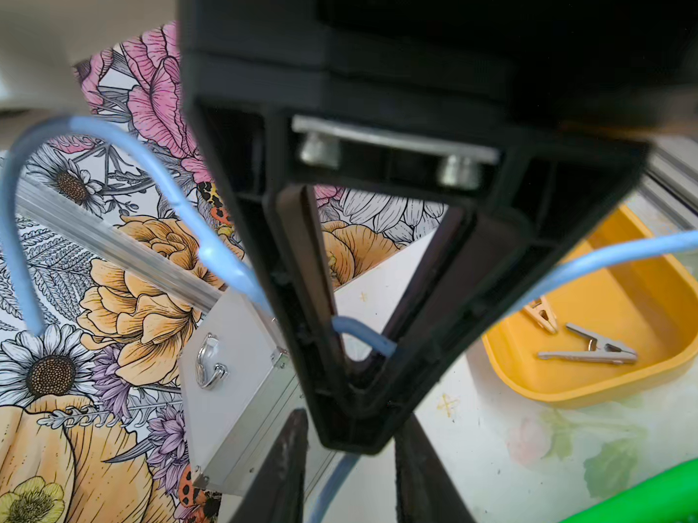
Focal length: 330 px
For this image, is the camera closer to the spot at pixel x=156, y=104 or not, when compared with the spot at pixel x=3, y=44? Yes or no?
no
Quick sanity check: the spot at pixel x=58, y=65 more than 0.04 m out from the camera? Yes or no?
yes
is the camera less than 0.9 m away from the spot at pixel x=144, y=59
Yes or no?
yes
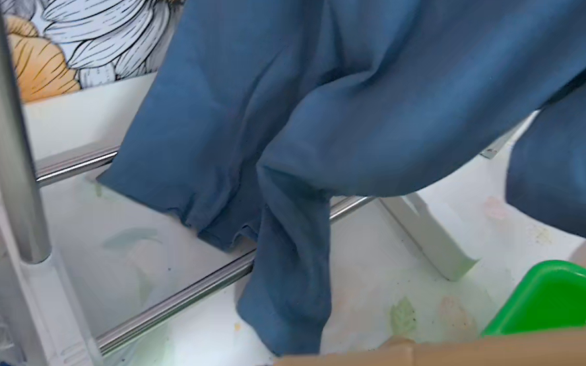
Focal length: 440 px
For this image, is the camera closer to the spot at pixel x=253, y=210 or not, when compared with the spot at pixel x=177, y=12? Yes or no?
yes
Quick sanity check: the spot at pixel x=489, y=221 more than 1 m out from the camera? Yes or no?
no
is the camera less than 0.6 m away from the spot at pixel x=23, y=42
Yes or no?
yes
